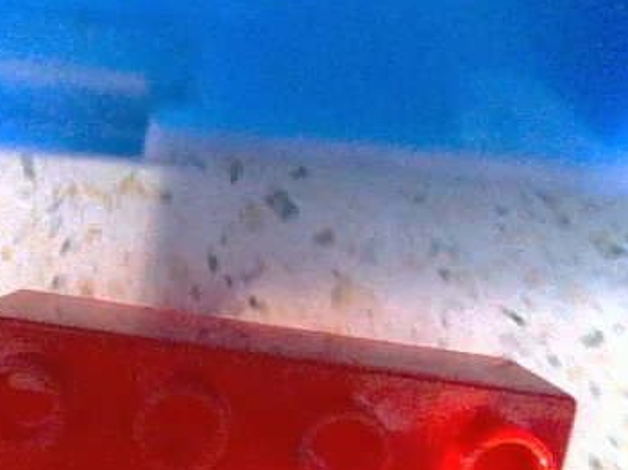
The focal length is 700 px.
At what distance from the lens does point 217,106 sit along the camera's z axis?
0.097 metres

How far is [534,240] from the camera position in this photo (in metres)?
0.106

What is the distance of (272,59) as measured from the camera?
9.7 centimetres

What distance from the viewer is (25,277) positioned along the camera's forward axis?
9.5 centimetres

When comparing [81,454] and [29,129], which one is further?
[29,129]

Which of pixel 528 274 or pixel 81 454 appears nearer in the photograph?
pixel 81 454

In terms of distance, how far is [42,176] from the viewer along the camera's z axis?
95 mm

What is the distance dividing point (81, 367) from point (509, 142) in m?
0.068

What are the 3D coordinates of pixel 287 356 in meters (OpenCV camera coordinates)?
(-0.003, 0.012, 0.069)

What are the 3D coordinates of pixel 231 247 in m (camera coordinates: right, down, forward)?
(-0.012, 0.002, 0.099)

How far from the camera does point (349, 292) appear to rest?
102mm

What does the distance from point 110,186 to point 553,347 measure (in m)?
0.069

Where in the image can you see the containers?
[374, 41]

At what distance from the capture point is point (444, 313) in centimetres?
10.5

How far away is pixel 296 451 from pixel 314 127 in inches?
1.87

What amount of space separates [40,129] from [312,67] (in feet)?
0.123

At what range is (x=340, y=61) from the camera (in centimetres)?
9.9
